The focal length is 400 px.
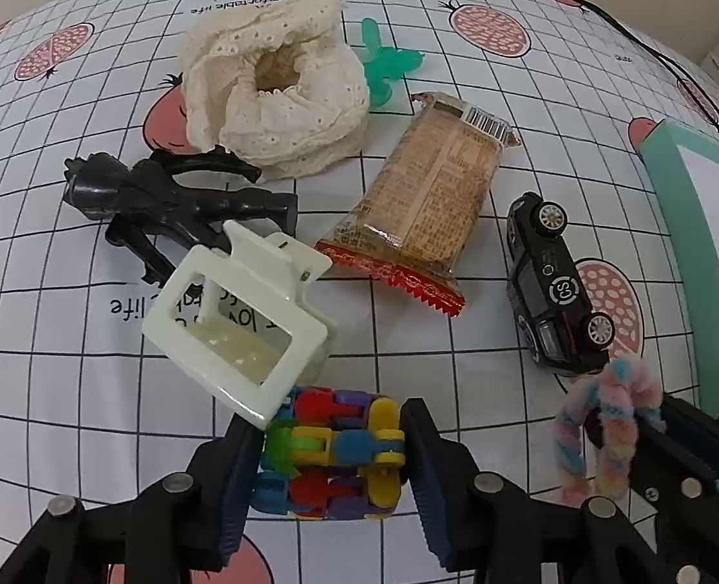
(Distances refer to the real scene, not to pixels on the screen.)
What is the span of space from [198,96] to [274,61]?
3.7cm

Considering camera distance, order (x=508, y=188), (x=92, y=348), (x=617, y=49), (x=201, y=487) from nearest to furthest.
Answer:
(x=201, y=487) → (x=92, y=348) → (x=508, y=188) → (x=617, y=49)

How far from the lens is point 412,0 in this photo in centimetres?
22.9

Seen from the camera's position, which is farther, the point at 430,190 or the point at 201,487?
the point at 430,190

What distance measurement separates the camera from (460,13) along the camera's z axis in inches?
9.02

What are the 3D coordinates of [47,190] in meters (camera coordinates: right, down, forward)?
(-0.159, -0.055, 0.154)

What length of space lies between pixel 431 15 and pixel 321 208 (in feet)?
0.602

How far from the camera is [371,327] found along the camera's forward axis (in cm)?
14.6

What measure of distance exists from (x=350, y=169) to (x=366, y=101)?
0.104ft

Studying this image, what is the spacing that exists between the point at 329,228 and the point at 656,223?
19.0 centimetres

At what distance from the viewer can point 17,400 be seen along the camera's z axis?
0.392ft

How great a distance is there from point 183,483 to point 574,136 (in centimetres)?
24.6

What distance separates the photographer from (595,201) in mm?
181

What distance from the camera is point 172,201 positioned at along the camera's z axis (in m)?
0.129

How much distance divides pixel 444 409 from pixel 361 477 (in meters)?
0.054

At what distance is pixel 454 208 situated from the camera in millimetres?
141

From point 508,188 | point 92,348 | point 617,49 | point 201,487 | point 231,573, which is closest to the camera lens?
point 201,487

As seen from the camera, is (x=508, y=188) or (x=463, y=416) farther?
(x=508, y=188)

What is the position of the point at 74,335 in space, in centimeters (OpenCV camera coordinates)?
(-11.7, 1.7, 13.2)

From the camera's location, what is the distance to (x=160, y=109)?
0.174 metres

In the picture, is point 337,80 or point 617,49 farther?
point 617,49

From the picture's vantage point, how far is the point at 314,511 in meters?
0.091

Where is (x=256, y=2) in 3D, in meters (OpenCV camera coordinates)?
(-0.067, -0.203, 0.216)
